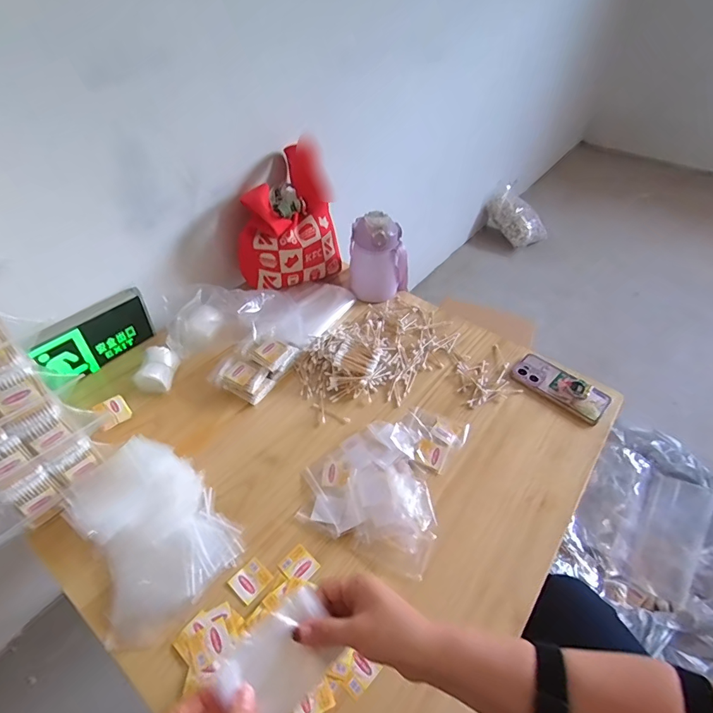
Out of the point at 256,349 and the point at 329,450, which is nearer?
the point at 329,450

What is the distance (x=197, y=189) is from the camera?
828mm

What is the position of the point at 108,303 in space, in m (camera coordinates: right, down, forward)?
(-0.431, -0.092, 0.739)

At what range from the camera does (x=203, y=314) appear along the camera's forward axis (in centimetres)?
82.2

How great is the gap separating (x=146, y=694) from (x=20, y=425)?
33.5cm

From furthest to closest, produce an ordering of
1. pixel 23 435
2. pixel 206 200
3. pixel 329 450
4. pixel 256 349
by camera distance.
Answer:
1. pixel 206 200
2. pixel 256 349
3. pixel 329 450
4. pixel 23 435

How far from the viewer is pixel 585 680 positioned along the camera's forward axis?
1.042ft

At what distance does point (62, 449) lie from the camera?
55.1cm

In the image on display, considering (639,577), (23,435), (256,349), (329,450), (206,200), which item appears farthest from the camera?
(639,577)

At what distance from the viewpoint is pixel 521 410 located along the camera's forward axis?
0.72 metres

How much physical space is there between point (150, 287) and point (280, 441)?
0.40 m

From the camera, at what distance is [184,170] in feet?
2.62

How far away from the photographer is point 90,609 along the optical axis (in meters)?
0.51

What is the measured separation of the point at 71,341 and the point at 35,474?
250 millimetres

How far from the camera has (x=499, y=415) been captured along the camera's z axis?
0.71 metres

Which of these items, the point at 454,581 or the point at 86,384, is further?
the point at 86,384

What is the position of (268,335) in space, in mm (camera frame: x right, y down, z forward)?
(-156, -36, 755)

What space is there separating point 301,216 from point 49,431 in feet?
1.87

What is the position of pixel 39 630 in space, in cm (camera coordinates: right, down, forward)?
(-68.5, 59.2, 92.1)

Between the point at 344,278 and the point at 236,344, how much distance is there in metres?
0.36

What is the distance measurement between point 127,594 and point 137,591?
0.01 m

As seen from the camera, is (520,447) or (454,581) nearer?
(454,581)

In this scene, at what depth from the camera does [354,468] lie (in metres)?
0.62
